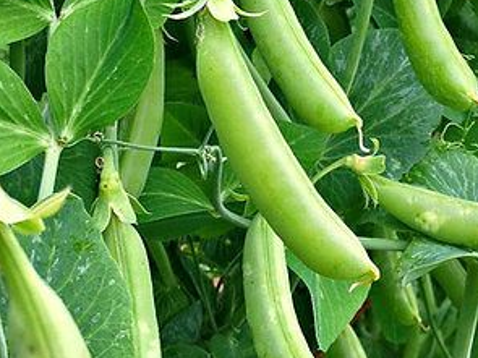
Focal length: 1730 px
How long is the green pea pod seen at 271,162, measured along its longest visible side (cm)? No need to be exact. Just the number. 7
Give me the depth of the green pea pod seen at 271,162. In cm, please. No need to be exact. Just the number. 43
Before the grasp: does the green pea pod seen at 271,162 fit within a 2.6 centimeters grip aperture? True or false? true
